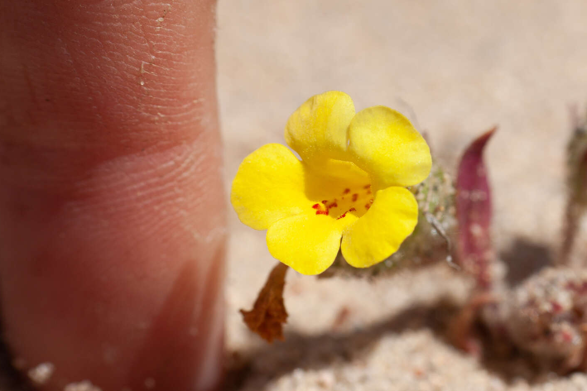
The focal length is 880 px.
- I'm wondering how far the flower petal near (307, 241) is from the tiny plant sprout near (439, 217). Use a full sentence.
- A string stretched from the tiny plant sprout near (439, 217) to the flower petal near (307, 241) would measure 0.5 inches.
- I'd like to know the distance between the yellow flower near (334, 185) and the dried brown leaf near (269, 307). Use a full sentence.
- Measured point to point, the yellow flower near (334, 185) and the dried brown leaf near (269, 307) are 0.4 inches apart.
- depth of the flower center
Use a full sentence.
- Looking through the camera, the flower center is about 2.4 inches away.
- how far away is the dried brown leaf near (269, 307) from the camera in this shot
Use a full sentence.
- The camera sees the dried brown leaf near (269, 307) at a depth of 2.4 inches.
